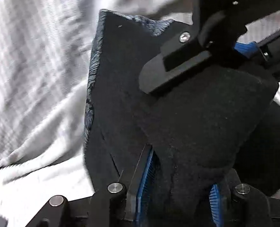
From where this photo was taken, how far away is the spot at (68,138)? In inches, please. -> 13.5 in.
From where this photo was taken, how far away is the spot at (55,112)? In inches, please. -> 12.7 in.
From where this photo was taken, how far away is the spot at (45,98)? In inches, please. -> 12.3 in.
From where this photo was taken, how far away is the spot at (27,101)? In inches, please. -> 12.1 in.
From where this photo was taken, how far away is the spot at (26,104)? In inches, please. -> 12.2 in.
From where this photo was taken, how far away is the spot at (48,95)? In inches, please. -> 12.2 in.
